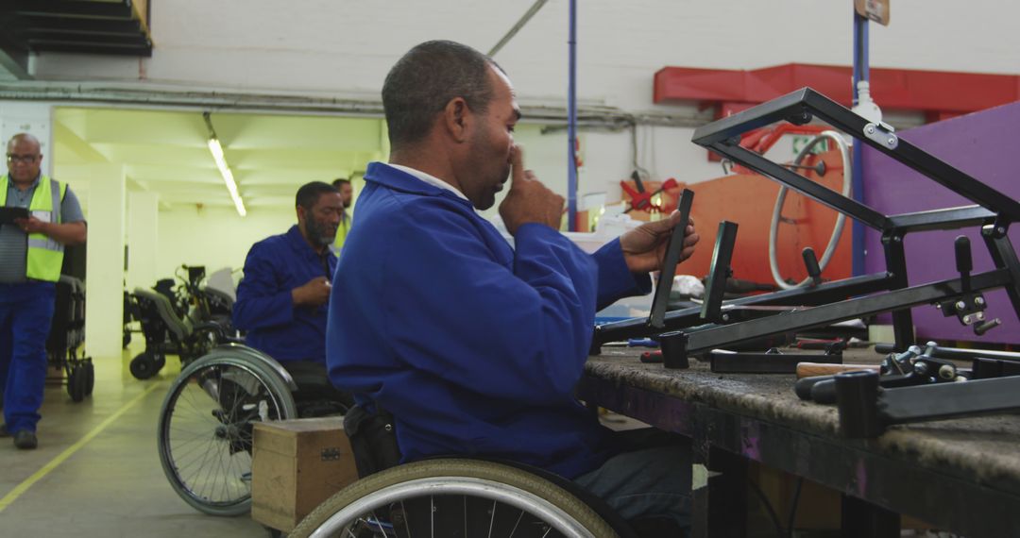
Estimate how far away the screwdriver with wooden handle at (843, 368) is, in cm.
102.5
